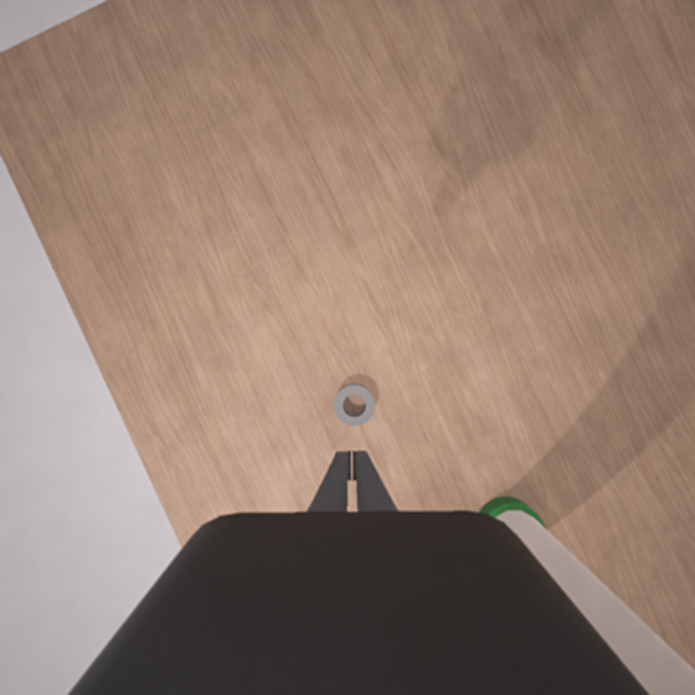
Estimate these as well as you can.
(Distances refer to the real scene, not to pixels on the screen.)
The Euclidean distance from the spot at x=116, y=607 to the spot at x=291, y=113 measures 1897 mm.
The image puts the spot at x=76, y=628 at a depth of 1140 mm.
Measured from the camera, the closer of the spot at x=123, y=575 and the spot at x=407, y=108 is the spot at x=407, y=108.
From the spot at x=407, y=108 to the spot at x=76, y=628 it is 2160 mm.
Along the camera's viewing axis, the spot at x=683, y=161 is 370 mm out.
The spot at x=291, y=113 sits 377 mm from the camera.
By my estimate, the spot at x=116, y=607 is 1137 mm from the camera.
